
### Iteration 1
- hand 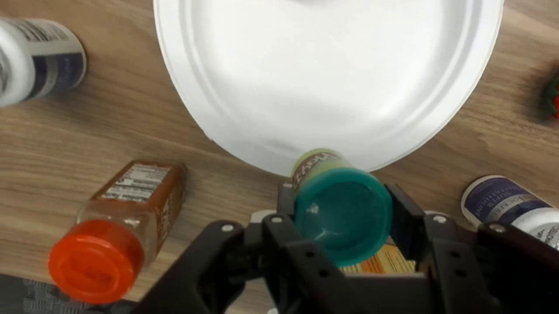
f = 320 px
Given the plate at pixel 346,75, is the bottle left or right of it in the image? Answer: left

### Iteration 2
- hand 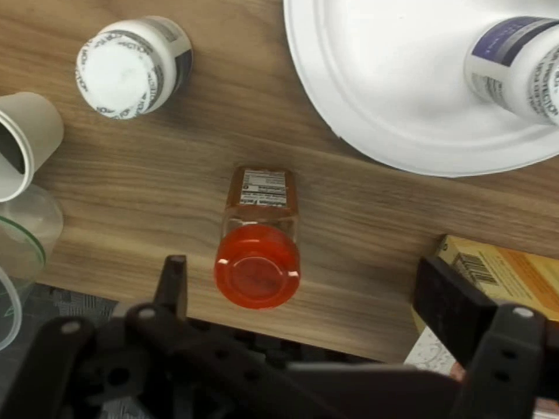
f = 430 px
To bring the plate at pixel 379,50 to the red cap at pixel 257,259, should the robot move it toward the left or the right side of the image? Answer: left
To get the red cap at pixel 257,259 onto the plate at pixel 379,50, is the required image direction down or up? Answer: up
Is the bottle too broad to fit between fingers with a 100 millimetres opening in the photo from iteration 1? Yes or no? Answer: no
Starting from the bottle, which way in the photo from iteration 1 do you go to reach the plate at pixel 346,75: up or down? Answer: up
